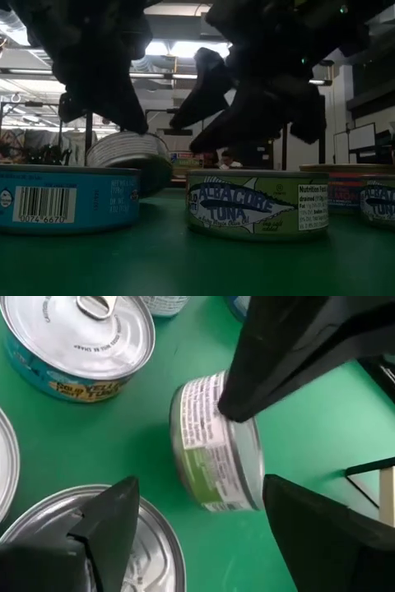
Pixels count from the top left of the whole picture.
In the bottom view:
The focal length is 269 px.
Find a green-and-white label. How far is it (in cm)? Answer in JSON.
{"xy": [218, 452], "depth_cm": 13.1}
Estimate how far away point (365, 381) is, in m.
0.41
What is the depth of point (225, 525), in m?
0.19
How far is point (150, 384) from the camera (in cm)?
19.9
